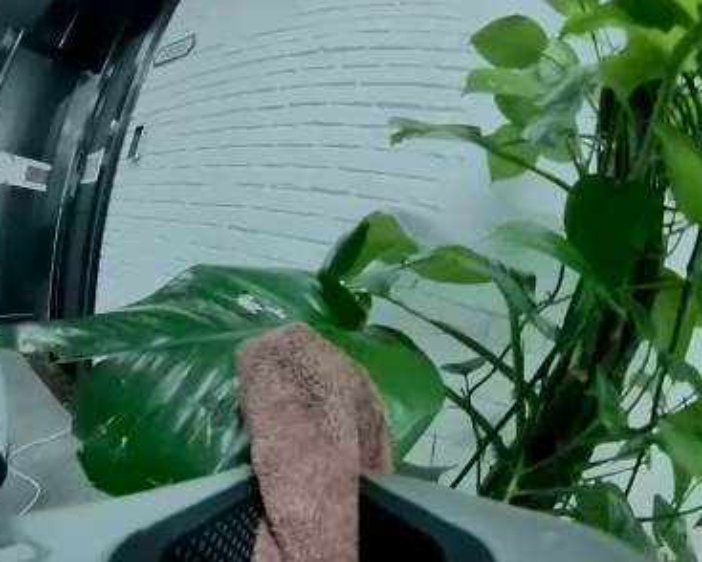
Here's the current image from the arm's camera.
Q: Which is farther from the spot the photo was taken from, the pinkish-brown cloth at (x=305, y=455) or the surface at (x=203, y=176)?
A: the surface at (x=203, y=176)
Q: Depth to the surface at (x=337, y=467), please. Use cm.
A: 7.3 centimeters
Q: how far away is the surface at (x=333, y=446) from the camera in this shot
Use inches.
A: 3.0 inches
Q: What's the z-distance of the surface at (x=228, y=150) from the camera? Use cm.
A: 82.7 centimeters
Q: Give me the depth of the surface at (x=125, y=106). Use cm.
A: 97.4 centimeters
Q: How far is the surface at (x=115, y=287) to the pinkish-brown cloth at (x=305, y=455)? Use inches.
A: 50.2 inches
